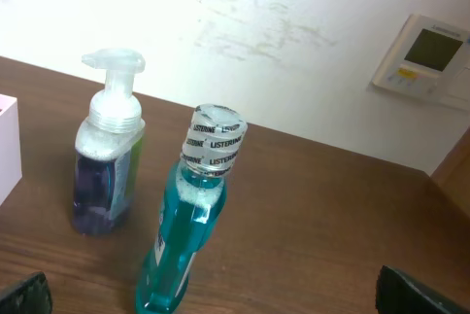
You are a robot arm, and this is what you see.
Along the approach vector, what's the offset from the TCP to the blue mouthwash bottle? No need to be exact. About 0.09 m.
